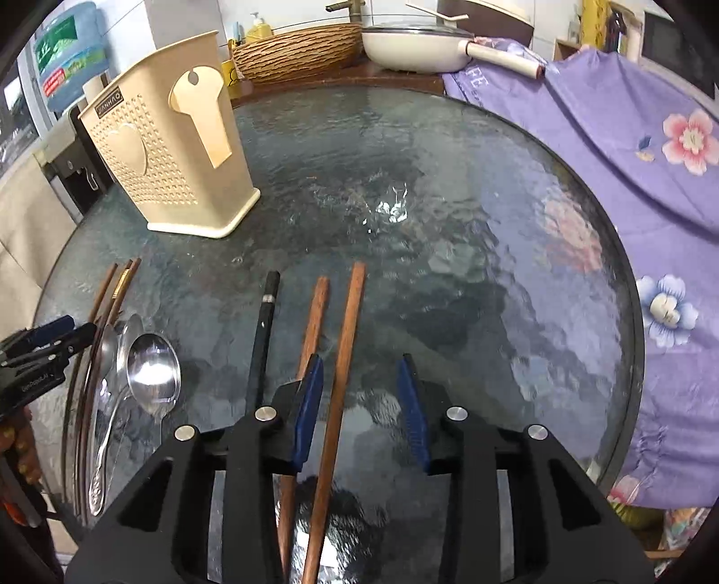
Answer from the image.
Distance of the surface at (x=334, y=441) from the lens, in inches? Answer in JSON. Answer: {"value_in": 4.6}
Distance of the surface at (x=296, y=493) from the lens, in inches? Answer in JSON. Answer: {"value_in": 4.0}
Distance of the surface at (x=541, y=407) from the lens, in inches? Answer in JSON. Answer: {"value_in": 4.4}
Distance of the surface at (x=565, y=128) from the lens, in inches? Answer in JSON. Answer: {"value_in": 14.3}
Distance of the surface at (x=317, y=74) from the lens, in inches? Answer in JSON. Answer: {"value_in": 21.9}
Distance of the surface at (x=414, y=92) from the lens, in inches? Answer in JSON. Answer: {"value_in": 16.0}
